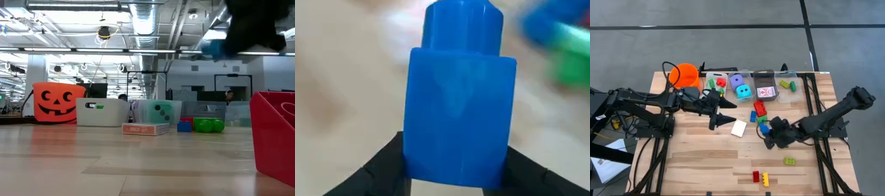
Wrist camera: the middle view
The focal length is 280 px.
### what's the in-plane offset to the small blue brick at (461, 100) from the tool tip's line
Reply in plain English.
Roughly 0.2 cm right and 2.5 cm up.

